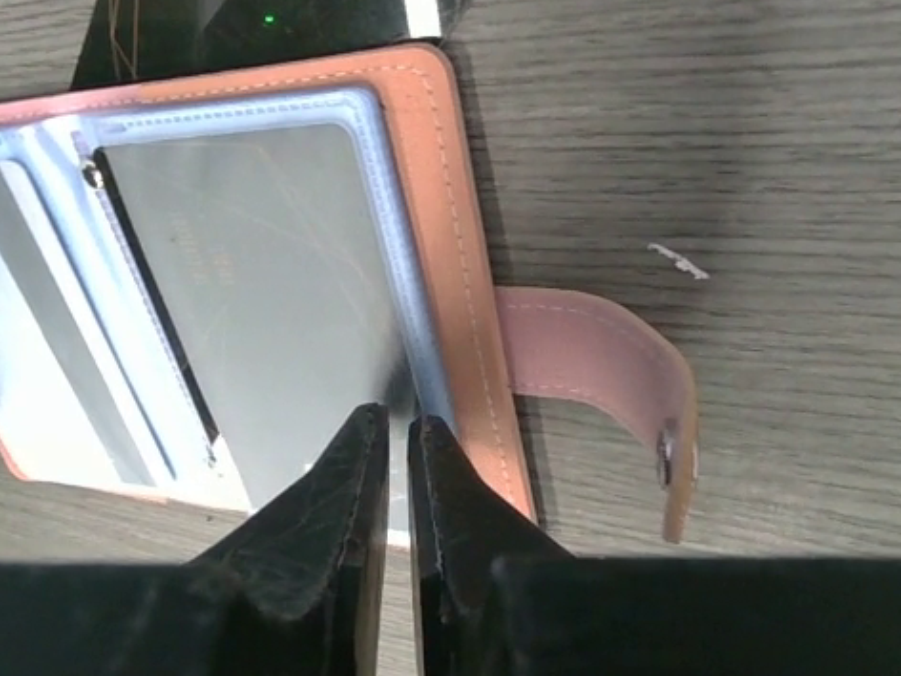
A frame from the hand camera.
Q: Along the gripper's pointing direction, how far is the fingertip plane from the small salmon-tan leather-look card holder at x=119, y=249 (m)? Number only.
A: 0.032
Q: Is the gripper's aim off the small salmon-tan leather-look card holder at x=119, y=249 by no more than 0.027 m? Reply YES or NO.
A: NO
